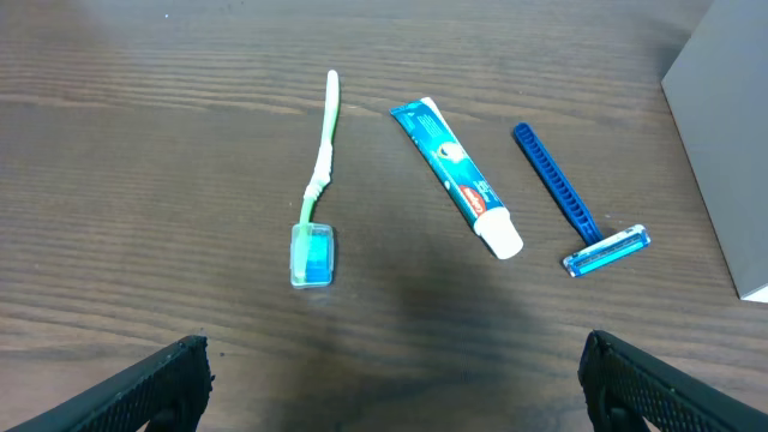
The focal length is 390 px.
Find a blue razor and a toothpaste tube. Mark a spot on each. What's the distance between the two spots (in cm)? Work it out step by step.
Blue razor: at (609, 250), depth ≈ 21.4 cm
Toothpaste tube: at (420, 118), depth ≈ 26.9 cm
Difference across the image ≈ 13.2 cm
Depth difference = 26.9 - 21.4 = 5.5 cm
Distance = √(difference across the image² + depth difference²) = √(13.2² + 5.5²) = 14.3 cm
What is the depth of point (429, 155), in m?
0.254
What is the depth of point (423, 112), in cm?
27.3
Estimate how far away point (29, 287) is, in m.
0.221
